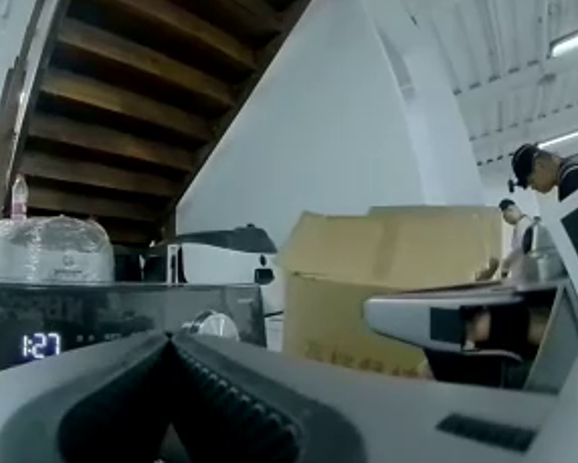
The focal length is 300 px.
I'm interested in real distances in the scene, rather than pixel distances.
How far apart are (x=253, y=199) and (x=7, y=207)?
146.0 cm

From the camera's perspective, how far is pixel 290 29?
5.356 ft

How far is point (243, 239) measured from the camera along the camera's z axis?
1.438 metres

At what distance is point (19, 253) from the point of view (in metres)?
0.780

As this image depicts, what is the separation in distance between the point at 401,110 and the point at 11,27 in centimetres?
228.7

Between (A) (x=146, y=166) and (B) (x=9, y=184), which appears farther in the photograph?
(A) (x=146, y=166)

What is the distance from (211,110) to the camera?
1.864 m

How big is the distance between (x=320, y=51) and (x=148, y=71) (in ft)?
3.255

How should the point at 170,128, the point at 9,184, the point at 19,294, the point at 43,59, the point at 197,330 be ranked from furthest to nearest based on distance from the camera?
the point at 170,128
the point at 9,184
the point at 43,59
the point at 197,330
the point at 19,294

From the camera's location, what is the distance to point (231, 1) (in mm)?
1333

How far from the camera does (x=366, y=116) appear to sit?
1540 mm

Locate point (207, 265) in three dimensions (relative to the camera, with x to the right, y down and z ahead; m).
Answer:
(-0.358, 0.161, 1.357)

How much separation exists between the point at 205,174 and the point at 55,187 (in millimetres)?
1067

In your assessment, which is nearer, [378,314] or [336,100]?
[378,314]

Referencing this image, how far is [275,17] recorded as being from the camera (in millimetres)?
1594

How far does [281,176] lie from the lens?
1.777m

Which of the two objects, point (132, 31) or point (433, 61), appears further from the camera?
point (433, 61)

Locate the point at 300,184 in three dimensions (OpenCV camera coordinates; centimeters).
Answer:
(6.6, -25.1, 171.9)

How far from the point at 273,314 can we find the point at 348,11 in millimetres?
1663

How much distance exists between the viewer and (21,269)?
2.581 feet

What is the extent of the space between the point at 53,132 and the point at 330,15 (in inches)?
69.43

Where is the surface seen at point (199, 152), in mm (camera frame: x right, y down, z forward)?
(-607, -554, 2035)

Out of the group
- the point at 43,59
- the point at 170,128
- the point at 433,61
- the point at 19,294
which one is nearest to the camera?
the point at 19,294
